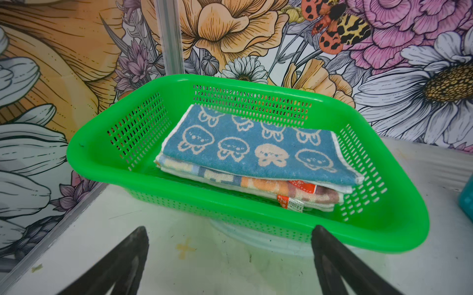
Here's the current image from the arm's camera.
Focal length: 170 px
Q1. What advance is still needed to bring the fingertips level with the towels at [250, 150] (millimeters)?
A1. about 165mm

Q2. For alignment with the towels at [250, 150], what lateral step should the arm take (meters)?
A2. 0.034m right

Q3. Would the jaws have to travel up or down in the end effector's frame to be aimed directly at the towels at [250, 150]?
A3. down

